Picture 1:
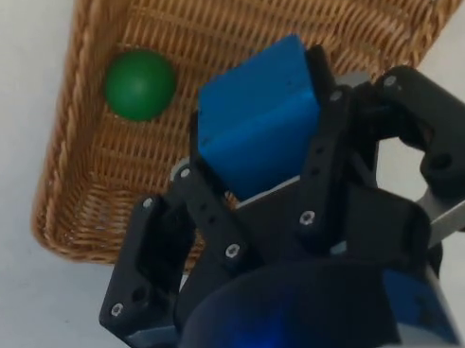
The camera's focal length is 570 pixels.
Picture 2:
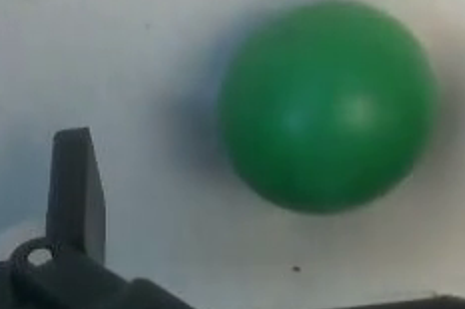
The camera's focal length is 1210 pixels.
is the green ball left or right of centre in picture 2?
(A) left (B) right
B
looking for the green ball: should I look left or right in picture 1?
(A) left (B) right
A
